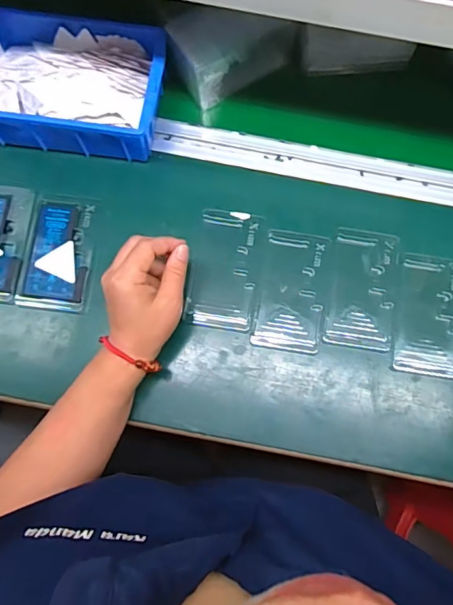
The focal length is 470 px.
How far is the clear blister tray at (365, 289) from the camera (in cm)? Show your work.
Edges: (369, 231), (356, 348)
Real size ≈ 12.6 cm
Apparent size = √((369 − 356)² + (348 − 231)²) = 118 px
Distance from the camera = focal length × real size / apparent size = 470 × 12.6 / 118 = 50.2 cm
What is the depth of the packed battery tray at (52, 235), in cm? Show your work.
Edges: (65, 199), (48, 309)
Real size ≈ 11.9 cm
Apparent size = √((65 − 48)² + (309 − 199)²) = 111 px
Distance from the camera = focal length × real size / apparent size = 470 × 11.9 / 111 = 50.4 cm
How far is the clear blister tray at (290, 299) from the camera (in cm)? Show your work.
Edges: (301, 233), (282, 350)
Real size ≈ 12.5 cm
Apparent size = √((301 − 282)² + (350 − 233)²) = 119 px
Distance from the camera = focal length × real size / apparent size = 470 × 12.5 / 119 = 49.4 cm
